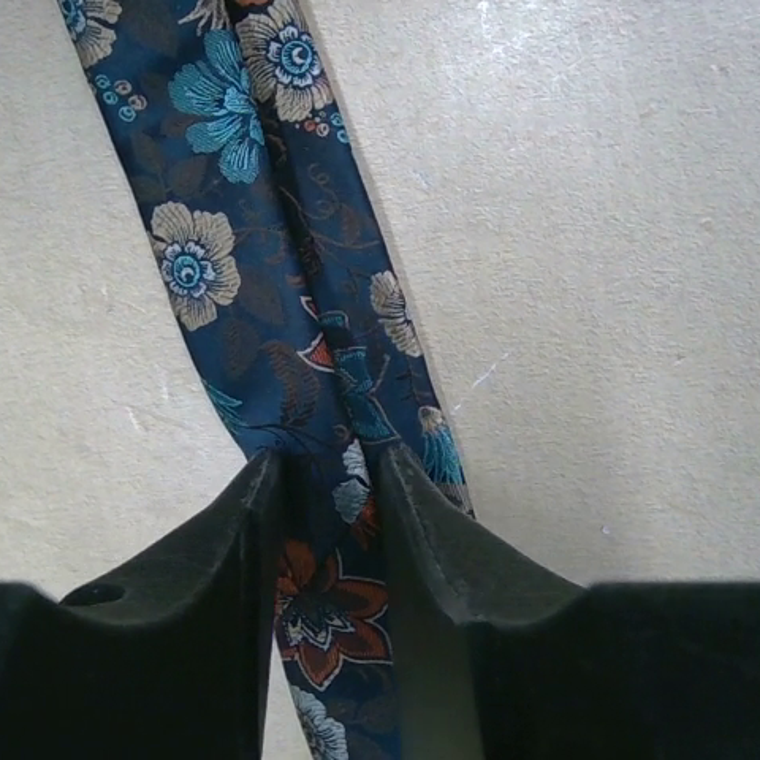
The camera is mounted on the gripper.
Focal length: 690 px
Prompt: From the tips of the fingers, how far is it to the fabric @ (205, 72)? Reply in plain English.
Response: The separation between the fingertips and the fabric @ (205, 72) measures 8 cm.

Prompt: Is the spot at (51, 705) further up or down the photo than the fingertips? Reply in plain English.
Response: In the photo, the spot at (51, 705) appears further down.

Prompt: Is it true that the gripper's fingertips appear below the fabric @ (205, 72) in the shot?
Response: Yes.

